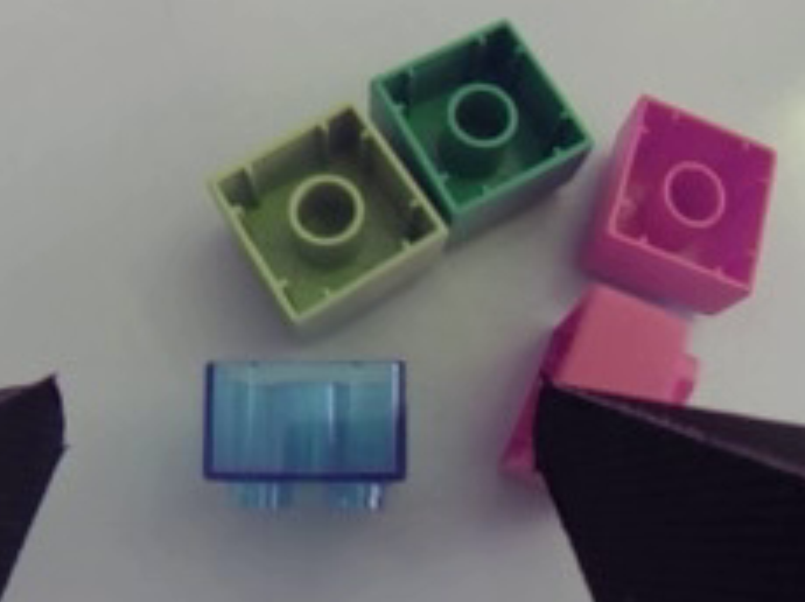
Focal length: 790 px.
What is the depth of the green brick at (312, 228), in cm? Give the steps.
Actual size: about 3.4 cm
Endpoints: (252, 265), (408, 171)
Apparent size = sqrt((408 - 252)^2 + (265 - 171)^2) = 182 px
Depth = focal length * actual size / apparent size = 790 * 3.4 / 182 = 14.8 cm
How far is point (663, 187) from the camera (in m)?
0.138
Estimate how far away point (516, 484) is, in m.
0.140
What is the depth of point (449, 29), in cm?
17.8
